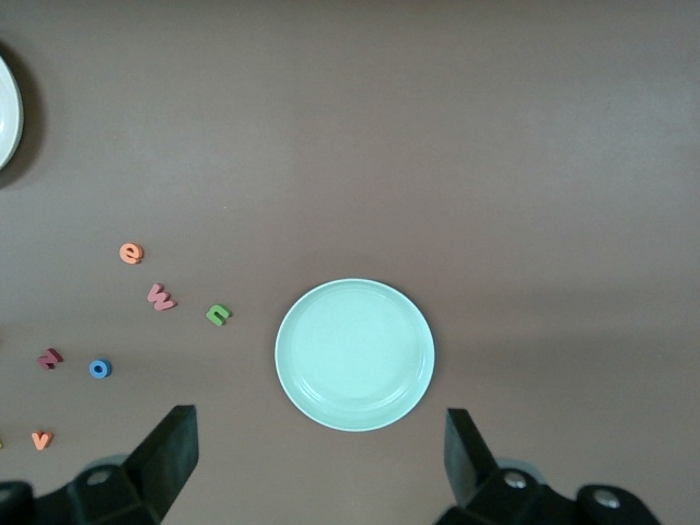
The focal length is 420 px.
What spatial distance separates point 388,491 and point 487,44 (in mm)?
586

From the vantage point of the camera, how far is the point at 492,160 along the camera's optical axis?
0.512 m

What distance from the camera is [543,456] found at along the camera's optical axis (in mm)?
557

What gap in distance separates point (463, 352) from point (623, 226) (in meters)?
0.250

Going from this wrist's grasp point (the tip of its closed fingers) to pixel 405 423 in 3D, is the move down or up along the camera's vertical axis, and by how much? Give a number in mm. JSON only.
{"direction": "down", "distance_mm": 152}

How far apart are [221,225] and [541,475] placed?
1.753ft

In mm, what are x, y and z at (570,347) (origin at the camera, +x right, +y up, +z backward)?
(278, -106, -537)

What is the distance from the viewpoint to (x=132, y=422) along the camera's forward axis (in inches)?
22.79

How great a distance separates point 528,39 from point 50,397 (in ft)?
2.537

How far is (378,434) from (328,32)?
51.3 cm

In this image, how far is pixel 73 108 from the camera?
0.527 metres

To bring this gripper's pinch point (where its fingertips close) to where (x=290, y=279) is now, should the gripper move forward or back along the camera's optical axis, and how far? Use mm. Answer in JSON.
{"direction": "forward", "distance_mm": 378}

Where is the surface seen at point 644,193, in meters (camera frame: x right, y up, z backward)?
(0.354, 0.086, -0.509)

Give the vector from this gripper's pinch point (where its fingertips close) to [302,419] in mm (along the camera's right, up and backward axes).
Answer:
(-57, -149, -403)

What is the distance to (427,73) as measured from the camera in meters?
0.502

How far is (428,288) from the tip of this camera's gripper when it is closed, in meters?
0.388

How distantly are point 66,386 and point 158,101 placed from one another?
405mm

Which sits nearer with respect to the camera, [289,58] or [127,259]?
[289,58]

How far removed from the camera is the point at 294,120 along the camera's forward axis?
0.516m

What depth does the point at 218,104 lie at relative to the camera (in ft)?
1.699

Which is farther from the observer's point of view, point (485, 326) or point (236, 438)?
point (236, 438)

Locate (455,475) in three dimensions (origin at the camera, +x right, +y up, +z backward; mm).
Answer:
(32, -67, -133)

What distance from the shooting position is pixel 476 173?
1.689ft

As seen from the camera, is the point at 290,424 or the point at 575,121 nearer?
the point at 575,121

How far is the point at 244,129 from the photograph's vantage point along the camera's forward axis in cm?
52.0
